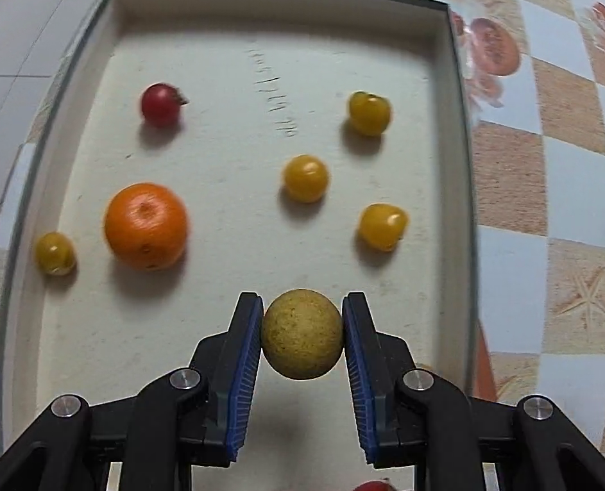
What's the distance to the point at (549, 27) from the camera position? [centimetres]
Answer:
It's about 23.0 cm away.
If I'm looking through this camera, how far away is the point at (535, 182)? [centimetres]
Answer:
Approximately 20.2 cm.
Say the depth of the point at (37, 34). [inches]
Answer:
It's roughly 34.2 in from the lens.
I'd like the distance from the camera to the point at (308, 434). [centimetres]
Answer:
That's 16.9 cm.
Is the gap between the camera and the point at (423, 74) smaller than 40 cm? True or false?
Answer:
True.
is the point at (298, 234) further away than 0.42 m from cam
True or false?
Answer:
False.
